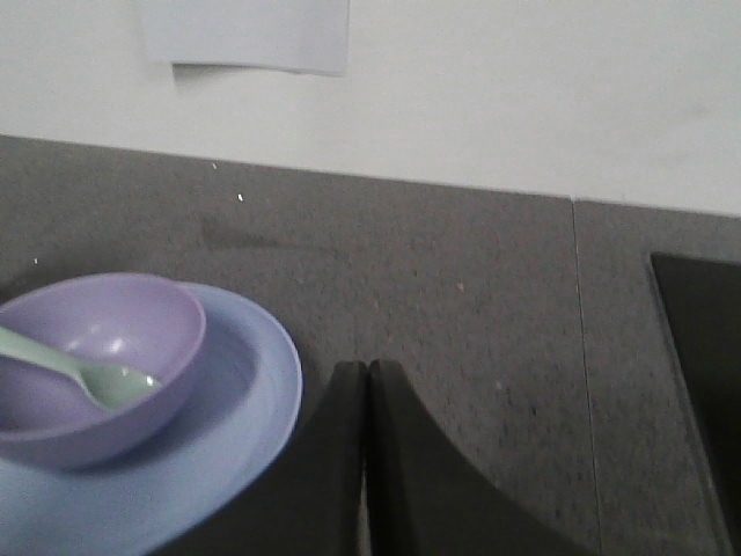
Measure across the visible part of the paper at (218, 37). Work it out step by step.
Physical size ≈ 20.6 cm
Opposite edges: (145, 37), (346, 37)
Apparent size = 346 - 145 = 201 px
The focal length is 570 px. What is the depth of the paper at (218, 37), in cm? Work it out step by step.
Distance = focal length × physical size / apparent size = 570 × 20.6 / 201 = 58.4 cm
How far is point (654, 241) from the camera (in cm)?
51.0
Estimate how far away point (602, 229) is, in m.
0.528
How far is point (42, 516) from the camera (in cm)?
27.9
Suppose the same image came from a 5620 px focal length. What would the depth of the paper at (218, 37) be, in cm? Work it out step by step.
Distance = focal length × physical size / apparent size = 5620 × 20.6 / 201 = 576.0 cm
